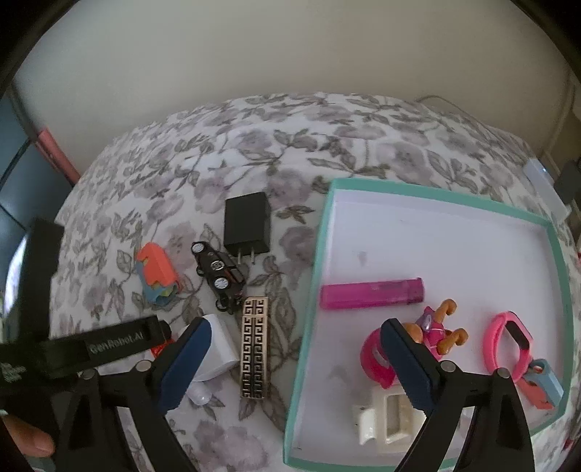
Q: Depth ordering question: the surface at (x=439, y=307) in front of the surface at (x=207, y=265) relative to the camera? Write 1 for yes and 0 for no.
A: 1
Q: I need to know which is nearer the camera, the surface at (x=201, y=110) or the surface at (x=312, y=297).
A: The surface at (x=312, y=297)
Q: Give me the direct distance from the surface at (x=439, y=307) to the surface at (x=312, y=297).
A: 96 millimeters
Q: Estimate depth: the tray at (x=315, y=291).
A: 157 millimeters
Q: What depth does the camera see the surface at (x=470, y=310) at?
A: 145 millimeters
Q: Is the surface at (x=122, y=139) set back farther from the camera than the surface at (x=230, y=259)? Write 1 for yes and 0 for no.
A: 1
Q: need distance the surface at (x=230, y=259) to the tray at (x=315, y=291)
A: 81 millimeters
